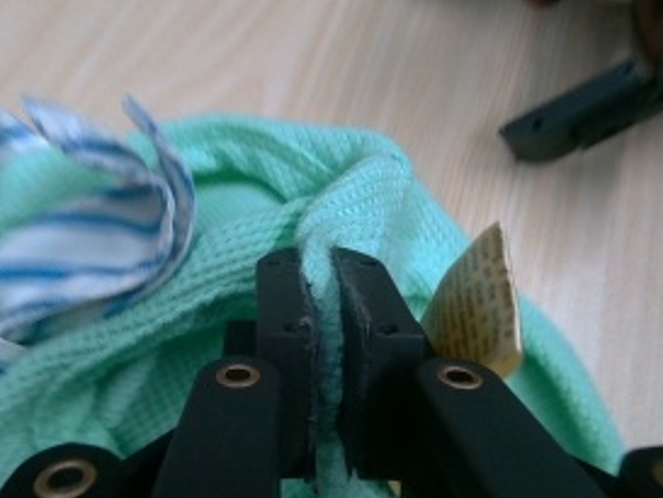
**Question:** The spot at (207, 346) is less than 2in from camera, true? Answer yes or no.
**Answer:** No

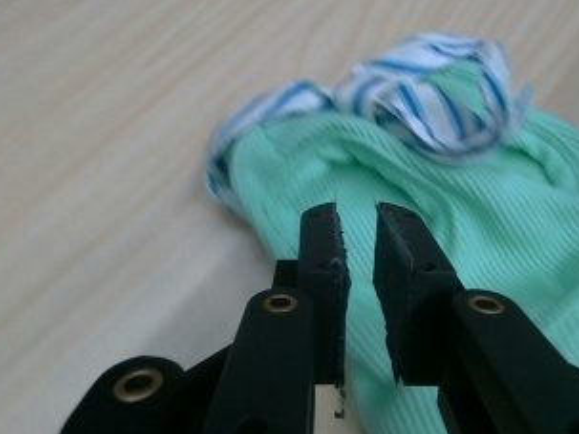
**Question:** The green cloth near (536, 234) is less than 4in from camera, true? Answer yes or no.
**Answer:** No

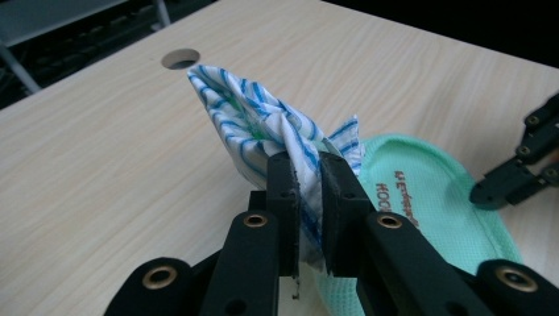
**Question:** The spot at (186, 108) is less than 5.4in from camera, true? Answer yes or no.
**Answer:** No

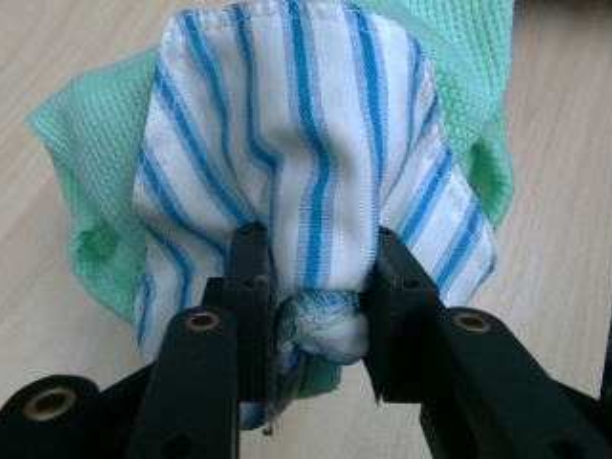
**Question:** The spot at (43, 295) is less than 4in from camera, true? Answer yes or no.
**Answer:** No

